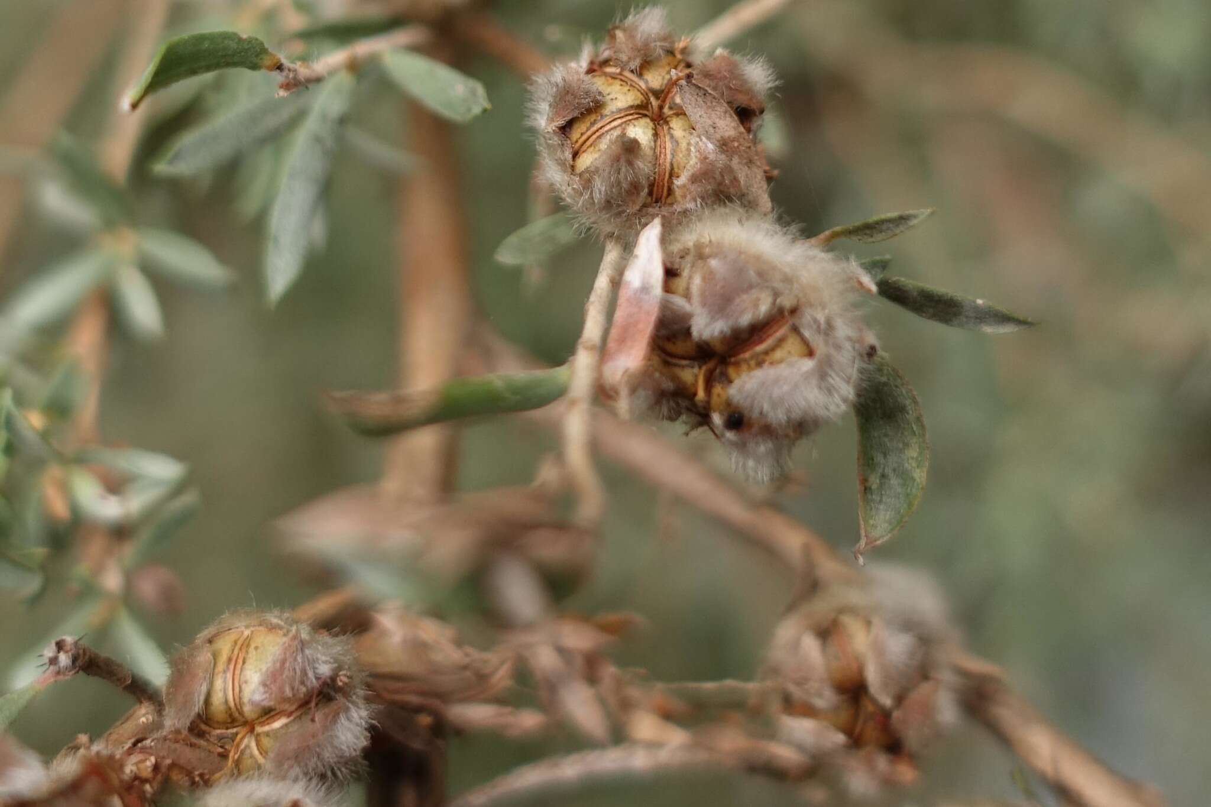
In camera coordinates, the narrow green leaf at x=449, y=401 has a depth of 6.0 centimeters.
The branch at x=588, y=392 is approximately 0.1 centimeters in width.
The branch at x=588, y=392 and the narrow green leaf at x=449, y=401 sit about 0.5 centimeters from each other.
